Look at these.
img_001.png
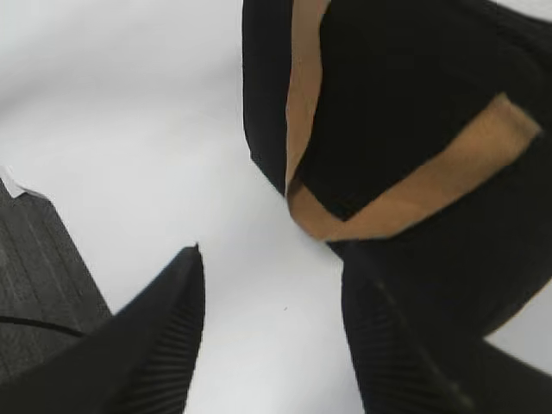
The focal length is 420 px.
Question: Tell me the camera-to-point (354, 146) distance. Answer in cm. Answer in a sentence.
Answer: The distance from the camera to point (354, 146) is 26.8 centimeters.

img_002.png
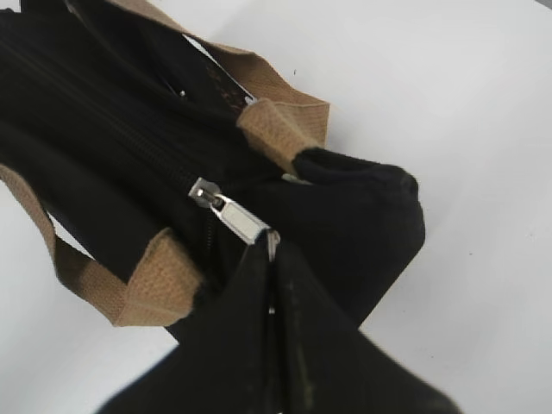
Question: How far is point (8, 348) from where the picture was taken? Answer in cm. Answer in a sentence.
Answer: Point (8, 348) is at a depth of 33.6 centimeters.

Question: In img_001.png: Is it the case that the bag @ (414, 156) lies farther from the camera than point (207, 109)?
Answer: No.

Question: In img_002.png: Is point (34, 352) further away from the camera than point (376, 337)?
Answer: Yes.

